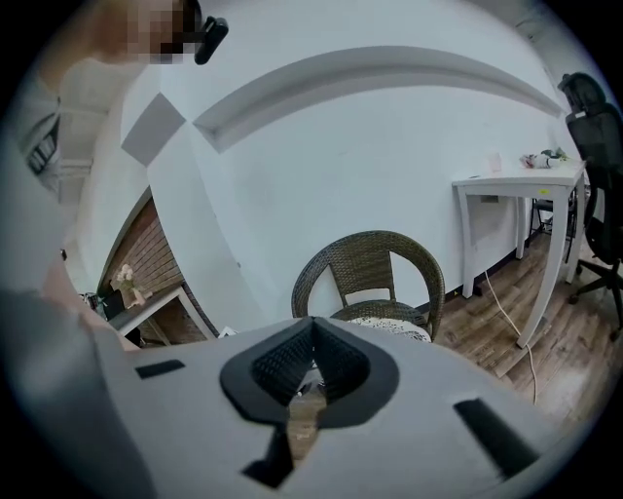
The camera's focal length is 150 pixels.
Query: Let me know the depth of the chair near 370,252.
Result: 0.624 m.
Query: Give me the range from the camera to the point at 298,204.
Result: 0.685 m.
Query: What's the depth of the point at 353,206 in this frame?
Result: 0.665 m.
